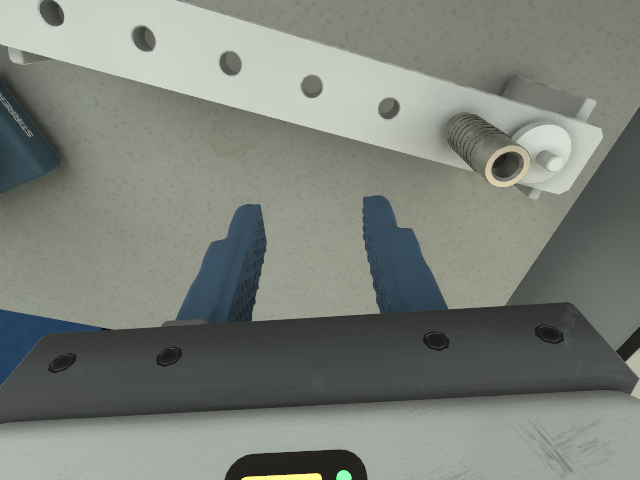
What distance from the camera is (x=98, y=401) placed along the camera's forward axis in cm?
6.4

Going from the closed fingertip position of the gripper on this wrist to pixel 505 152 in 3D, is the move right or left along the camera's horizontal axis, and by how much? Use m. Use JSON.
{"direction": "right", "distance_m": 0.096}

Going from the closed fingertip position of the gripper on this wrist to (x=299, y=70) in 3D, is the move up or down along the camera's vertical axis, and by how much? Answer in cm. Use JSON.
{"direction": "up", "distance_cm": 9.7}

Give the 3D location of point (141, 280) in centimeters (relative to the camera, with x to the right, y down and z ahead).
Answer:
(-23.3, 5.3, 49.2)

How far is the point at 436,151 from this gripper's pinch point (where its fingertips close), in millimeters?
139

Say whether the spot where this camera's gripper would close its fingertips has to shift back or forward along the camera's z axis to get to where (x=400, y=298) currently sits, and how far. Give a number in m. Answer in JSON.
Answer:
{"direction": "back", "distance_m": 0.063}

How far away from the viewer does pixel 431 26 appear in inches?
13.55

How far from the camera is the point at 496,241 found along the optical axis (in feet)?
1.520

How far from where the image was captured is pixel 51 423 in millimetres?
61

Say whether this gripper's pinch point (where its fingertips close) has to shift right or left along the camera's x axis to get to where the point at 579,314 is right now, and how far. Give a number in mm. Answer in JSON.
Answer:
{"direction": "right", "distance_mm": 53}

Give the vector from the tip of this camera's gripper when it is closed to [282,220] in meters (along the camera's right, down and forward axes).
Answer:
(-0.042, -0.015, 0.283)

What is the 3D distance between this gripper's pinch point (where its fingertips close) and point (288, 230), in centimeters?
29.3

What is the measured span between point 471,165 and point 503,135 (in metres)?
0.022

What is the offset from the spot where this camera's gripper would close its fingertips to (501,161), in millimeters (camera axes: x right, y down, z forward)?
(103, -35, 43)

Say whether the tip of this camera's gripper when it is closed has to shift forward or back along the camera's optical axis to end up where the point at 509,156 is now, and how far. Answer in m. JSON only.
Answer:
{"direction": "forward", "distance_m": 0.039}

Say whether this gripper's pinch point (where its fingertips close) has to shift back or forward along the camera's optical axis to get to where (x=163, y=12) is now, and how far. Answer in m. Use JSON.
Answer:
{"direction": "forward", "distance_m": 0.054}

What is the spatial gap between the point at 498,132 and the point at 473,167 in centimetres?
2.2

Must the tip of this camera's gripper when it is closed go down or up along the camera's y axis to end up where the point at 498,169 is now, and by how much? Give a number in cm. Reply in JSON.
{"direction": "up", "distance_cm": 3.0}

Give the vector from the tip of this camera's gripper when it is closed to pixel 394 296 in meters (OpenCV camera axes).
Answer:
(0.023, 0.024, -0.062)

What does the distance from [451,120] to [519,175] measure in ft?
0.233
